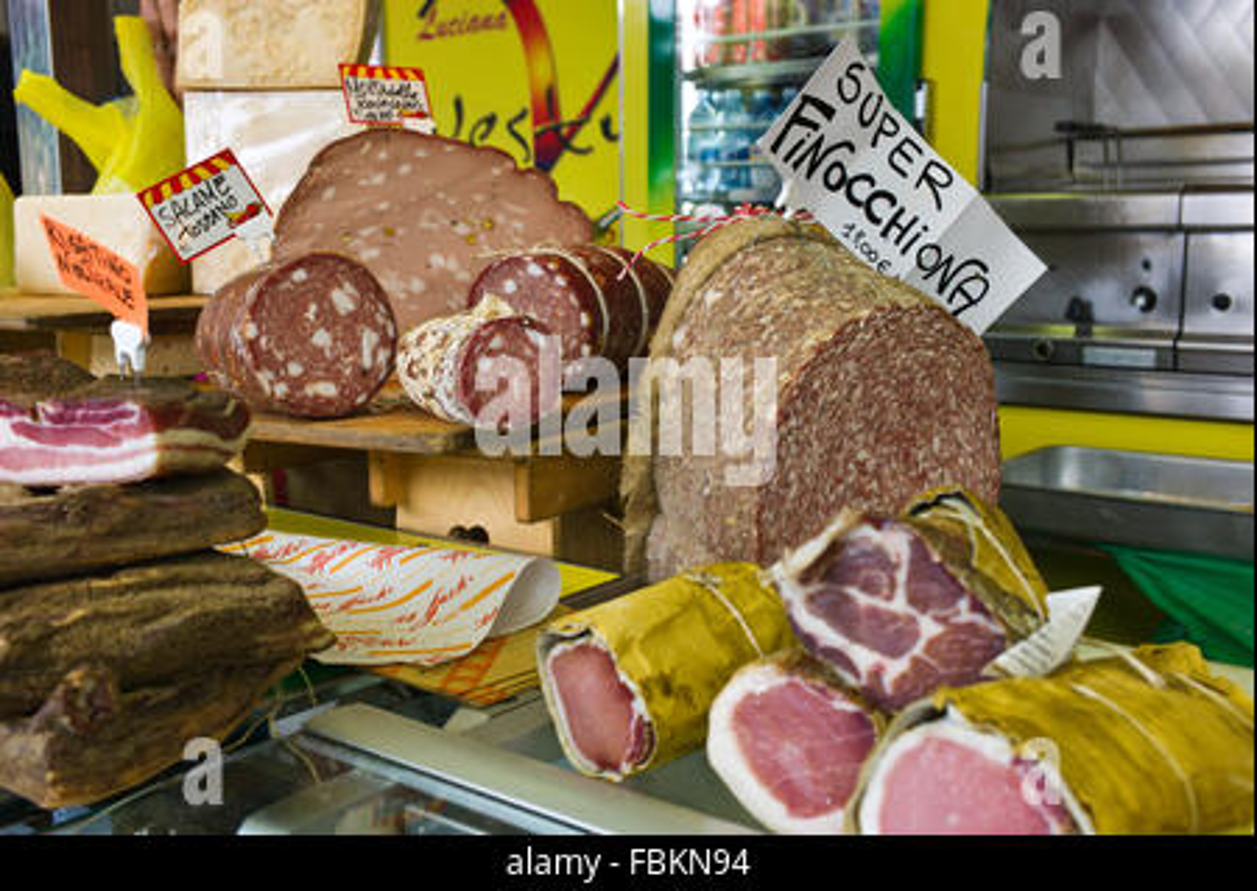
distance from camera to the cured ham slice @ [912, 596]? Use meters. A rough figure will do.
0.9 m
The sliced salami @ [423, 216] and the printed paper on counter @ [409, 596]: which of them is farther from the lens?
The sliced salami
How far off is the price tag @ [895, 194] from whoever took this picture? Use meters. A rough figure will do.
1.2 m
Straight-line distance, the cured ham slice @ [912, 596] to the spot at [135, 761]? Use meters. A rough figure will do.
0.5 m
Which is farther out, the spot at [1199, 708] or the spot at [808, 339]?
The spot at [808, 339]
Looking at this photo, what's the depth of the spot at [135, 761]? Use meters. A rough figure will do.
1.0 m
